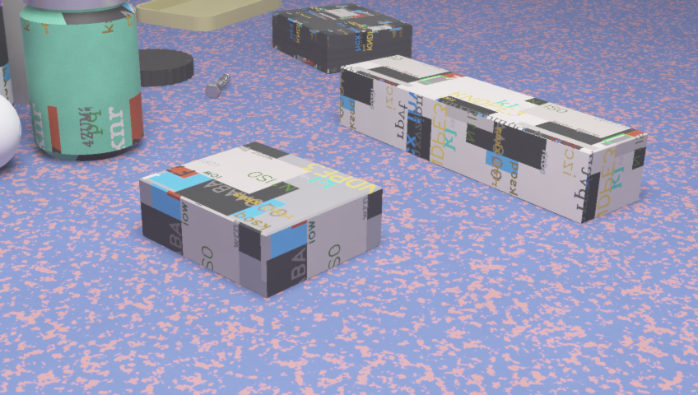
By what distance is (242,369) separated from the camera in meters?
0.35

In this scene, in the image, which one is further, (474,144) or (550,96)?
(550,96)

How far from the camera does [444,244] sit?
44.3cm

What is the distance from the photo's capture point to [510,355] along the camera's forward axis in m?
0.36

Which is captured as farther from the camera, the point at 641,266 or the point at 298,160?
the point at 298,160

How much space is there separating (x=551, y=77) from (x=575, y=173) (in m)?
0.25

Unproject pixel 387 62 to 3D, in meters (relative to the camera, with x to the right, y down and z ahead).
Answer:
(0.023, -0.082, 0.589)

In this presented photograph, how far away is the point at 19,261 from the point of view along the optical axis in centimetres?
42.0

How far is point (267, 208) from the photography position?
0.41m

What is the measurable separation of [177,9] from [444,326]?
1.857ft

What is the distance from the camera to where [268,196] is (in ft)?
1.37

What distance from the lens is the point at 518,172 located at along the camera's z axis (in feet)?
1.60

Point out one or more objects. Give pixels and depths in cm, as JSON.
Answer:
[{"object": "bolt", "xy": [217, 86], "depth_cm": 63.4}]

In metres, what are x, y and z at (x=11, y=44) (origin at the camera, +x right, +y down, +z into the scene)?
(-0.207, -0.093, 0.597)

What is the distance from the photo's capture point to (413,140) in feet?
1.78

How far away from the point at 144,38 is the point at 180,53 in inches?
3.88

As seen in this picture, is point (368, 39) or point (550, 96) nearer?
point (550, 96)
